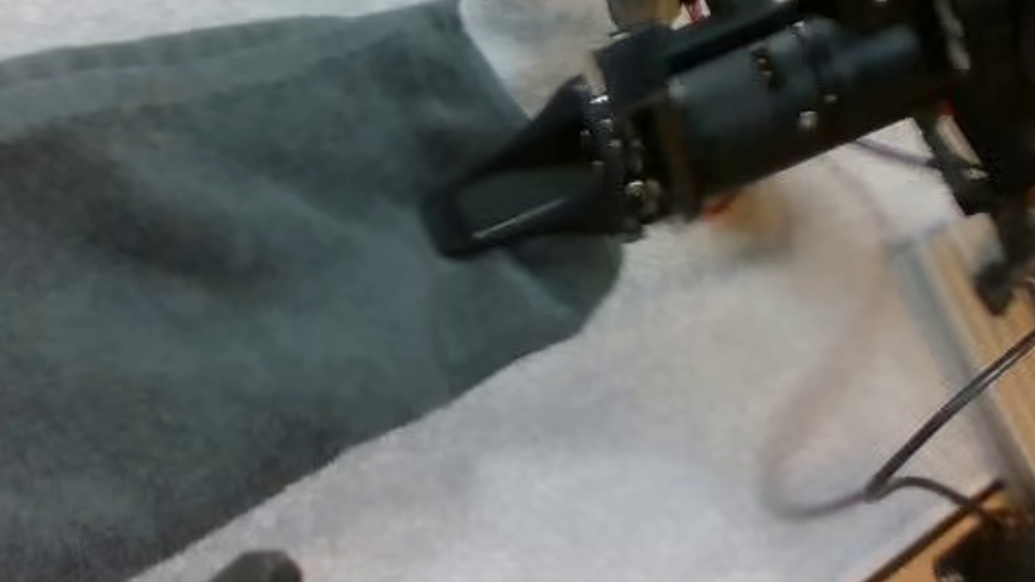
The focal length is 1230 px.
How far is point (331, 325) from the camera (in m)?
0.404
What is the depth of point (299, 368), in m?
0.390
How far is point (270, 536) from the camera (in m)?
0.364
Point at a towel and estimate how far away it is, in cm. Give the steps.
Location: (177, 311)
Edges: (49, 54), (287, 483)
Apparent size = sqrt((287 - 49)**2 + (483 - 54)**2) = 491 px
Physical size ~ 14.9 cm
Depth = focal length * physical size / apparent size = 1230 * 14.9 / 491 = 37.3 cm
